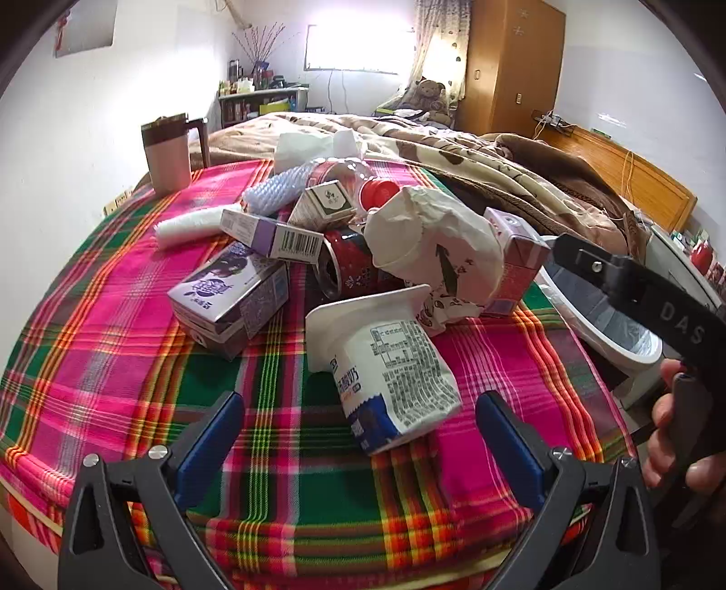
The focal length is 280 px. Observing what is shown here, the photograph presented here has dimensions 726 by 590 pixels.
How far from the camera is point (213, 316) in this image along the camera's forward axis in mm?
137

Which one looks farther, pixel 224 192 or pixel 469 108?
pixel 469 108

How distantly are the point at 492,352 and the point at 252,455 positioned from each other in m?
0.16

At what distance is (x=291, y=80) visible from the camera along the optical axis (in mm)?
1884

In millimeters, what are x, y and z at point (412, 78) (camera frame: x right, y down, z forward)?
(482, -2114, 1818)

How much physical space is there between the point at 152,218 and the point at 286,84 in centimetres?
246.3

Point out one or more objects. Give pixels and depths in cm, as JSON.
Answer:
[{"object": "plaid cloth", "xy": [135, 363], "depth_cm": 14.6}, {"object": "tipped yogurt cup", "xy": [385, 363], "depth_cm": 11.2}]

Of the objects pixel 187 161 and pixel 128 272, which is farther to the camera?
pixel 187 161

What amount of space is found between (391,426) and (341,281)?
0.335 feet

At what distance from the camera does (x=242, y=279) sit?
161 mm

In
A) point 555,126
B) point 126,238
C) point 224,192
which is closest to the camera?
point 126,238

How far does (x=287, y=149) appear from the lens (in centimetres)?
35.5

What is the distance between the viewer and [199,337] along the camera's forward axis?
15.6 cm

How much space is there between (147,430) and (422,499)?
0.504ft

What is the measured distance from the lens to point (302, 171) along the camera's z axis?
304mm

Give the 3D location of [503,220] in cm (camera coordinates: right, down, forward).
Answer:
(10.1, -6.5, 16.9)

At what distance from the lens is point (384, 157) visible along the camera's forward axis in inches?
24.77

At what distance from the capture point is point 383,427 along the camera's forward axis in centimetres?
9.9
